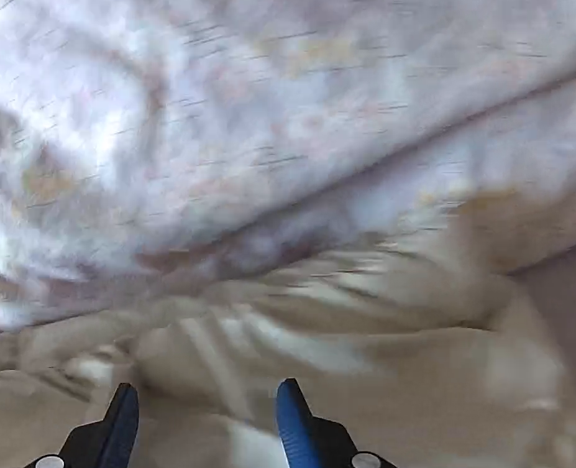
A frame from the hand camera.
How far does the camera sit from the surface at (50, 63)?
6.0 inches

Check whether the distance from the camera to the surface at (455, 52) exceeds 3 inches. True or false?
true

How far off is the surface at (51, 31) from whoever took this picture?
5.6 inches

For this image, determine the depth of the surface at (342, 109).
7.0 inches

